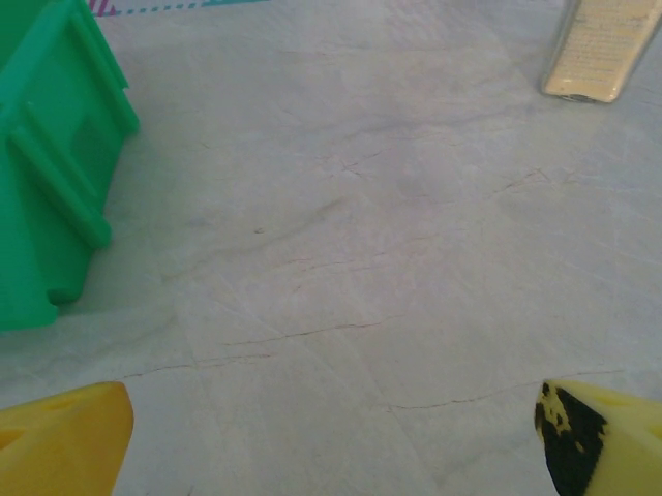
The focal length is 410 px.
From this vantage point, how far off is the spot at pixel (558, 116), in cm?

roughly 23.2 cm

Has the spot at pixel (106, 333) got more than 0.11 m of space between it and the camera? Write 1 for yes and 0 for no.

1

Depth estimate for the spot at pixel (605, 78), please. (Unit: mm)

roughly 219 mm

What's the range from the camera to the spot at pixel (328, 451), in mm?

roughly 138 mm

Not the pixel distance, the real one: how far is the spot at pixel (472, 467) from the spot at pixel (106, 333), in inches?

roughly 6.0 in

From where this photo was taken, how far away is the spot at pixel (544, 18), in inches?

roughly 11.8 in

